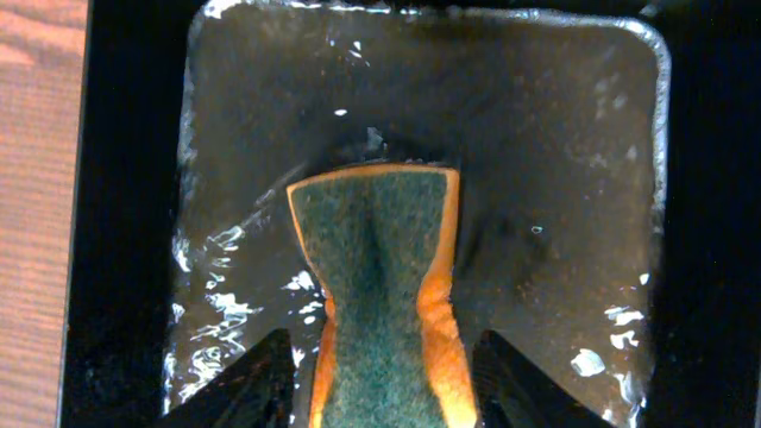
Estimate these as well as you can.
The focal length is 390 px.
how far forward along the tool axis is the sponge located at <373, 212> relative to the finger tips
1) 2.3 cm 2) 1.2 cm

1)

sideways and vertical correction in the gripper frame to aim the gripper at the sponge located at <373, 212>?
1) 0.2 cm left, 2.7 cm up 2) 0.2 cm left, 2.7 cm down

1)

